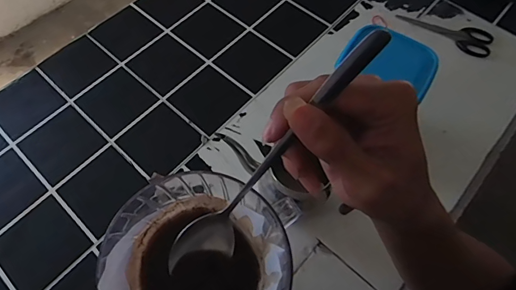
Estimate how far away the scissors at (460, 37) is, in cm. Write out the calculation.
Edge pixels: (395, 16), (489, 48)
Physical span across the view ≈ 16.5 cm
Span in pixels = √((489 − 395)² + (48 − 16)²) = 99 px
Focal length ≈ 390 px
Distance from the camera = focal length × physical span / span in pixels = 390 × 16.5 / 99 = 65.0 cm
